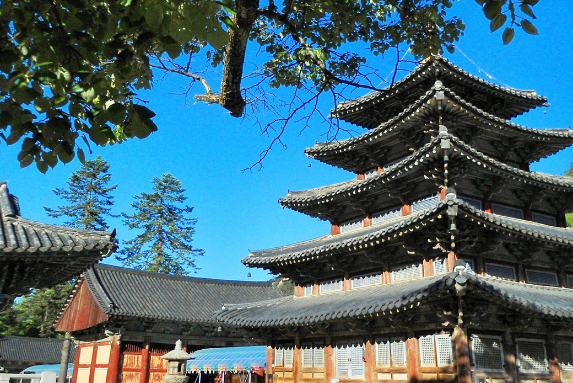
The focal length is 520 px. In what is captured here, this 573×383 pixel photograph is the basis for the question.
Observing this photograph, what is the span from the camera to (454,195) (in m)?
14.2

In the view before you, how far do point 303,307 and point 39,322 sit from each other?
136 ft

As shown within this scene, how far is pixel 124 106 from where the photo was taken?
3750 millimetres

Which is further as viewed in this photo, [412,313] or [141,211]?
[141,211]

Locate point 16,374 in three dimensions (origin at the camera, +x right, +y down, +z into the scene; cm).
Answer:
(-656, 443, 1278)

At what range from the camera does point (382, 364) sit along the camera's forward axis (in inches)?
625

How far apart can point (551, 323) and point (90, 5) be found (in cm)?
1559

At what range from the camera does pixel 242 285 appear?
3777 cm

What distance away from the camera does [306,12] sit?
7106 millimetres

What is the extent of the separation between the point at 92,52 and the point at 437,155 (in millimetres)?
12580

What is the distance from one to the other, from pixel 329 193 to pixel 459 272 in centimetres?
700

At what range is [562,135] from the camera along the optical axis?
59.8ft

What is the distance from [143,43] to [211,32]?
1177 mm

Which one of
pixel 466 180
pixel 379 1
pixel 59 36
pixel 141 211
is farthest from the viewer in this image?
pixel 141 211

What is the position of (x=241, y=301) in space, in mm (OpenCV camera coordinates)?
(-3034, 7397, 35528)

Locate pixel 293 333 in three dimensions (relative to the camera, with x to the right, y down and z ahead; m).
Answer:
(0.25, 5.11, 18.99)

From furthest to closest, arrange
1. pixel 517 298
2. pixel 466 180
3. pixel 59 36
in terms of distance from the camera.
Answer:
1. pixel 466 180
2. pixel 517 298
3. pixel 59 36

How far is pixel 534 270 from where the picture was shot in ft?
55.8

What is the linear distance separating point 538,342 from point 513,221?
11.9ft

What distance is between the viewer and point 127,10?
11.5ft

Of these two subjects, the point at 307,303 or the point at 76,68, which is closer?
the point at 76,68

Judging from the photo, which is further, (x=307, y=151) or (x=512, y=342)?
(x=307, y=151)

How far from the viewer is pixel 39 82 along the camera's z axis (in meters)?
3.88
